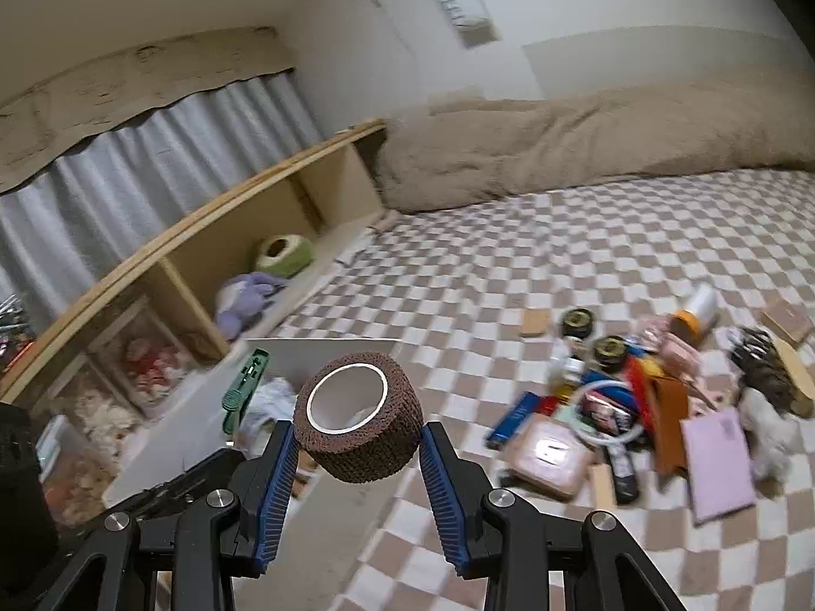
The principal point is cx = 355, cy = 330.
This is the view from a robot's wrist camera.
Prompt: With axes x right, y down, z forward, give the vector in inches that goes from the camera to the brown bandage roll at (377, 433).
Response: (0.2, 1.0, 3.9)

